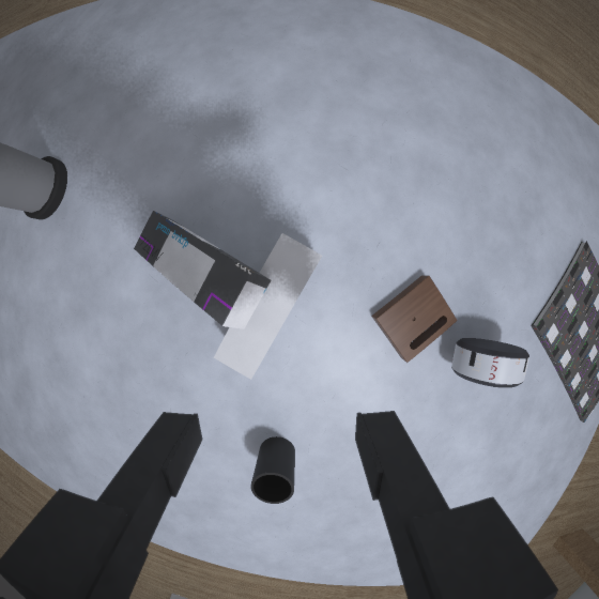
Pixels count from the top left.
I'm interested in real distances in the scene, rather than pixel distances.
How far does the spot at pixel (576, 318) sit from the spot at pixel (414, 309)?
Roughly 0.277 m.

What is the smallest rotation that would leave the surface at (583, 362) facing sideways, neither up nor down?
Roughly 90°.

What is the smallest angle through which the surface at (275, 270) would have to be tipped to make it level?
Roughly 0°.

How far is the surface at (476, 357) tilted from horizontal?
Roughly 58°.

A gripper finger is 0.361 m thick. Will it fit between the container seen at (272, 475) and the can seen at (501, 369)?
No.

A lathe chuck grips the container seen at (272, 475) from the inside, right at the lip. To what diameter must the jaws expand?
Roughly 0.037 m.

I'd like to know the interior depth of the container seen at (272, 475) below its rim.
Roughly 0.067 m.

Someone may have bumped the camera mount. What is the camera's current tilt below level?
Roughly 86°.

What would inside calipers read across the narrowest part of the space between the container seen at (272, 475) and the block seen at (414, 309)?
Roughly 0.158 m.

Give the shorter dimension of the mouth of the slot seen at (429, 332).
Roughly 0.010 m.

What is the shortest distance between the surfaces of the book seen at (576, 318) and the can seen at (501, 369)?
Roughly 0.063 m.

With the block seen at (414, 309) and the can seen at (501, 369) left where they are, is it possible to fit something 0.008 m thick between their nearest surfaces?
Yes.

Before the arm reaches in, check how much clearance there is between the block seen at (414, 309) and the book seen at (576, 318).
Roughly 0.134 m.

